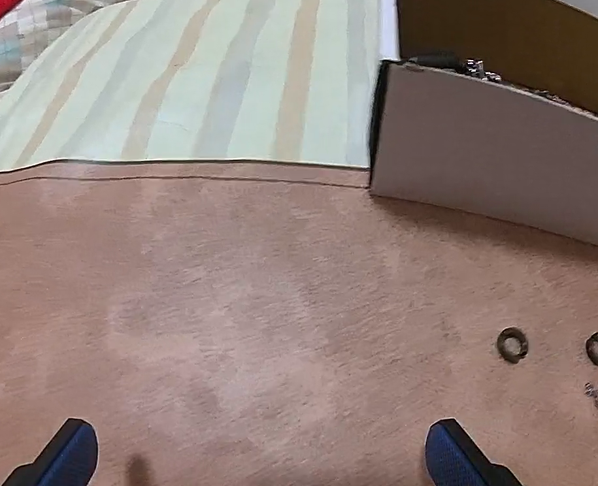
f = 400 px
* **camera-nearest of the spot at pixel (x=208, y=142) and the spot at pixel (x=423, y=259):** the spot at pixel (x=423, y=259)
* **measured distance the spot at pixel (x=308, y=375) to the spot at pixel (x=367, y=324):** 2.9 cm
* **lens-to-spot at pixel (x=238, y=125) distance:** 20.0 cm
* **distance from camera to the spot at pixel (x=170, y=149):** 19.4 cm
